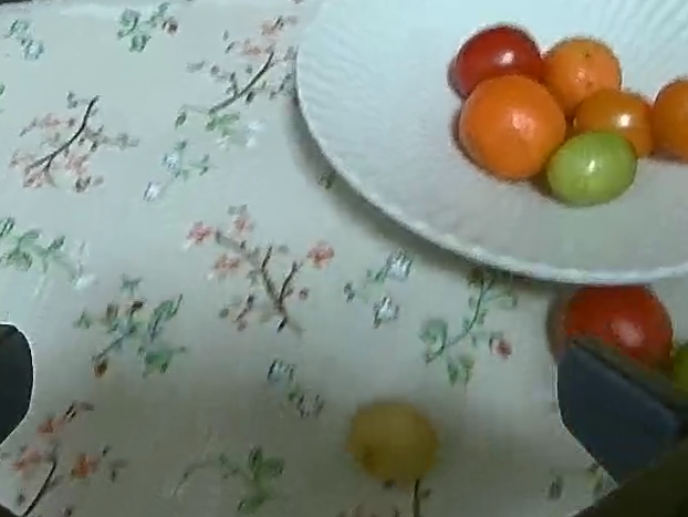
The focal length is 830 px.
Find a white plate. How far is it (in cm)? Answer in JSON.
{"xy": [372, 66], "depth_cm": 34.6}
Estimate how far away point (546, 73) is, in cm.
33.8
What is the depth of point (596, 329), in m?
0.25
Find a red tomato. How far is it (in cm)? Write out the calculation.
Location: (494, 52)
Edge pixels: (450, 69), (538, 47)
Size in pixels = √((538 - 450)² + (69 - 47)²) = 91 px
True size ≈ 3.9 cm
Distance from the camera = focal length · true size / size in pixels = 830 · 3.9 / 91 = 35.6 cm
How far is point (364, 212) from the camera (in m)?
0.32
